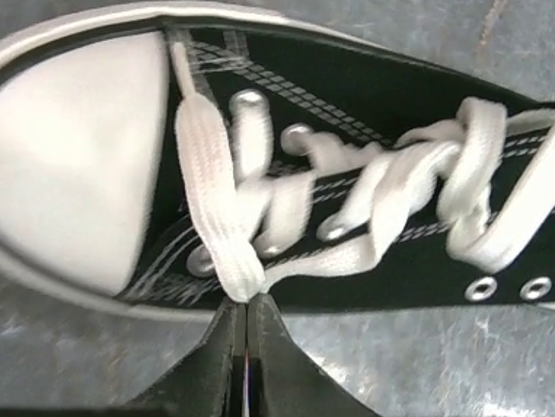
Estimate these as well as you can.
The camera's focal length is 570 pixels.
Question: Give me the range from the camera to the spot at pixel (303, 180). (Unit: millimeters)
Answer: 139 millimeters or so.

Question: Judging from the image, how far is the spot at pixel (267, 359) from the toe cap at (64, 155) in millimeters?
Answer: My estimate is 73 millimeters.

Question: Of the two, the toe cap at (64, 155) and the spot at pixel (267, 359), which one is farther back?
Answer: Looks like the toe cap at (64, 155).

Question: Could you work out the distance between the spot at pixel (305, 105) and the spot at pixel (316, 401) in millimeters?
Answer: I get 95 millimeters.

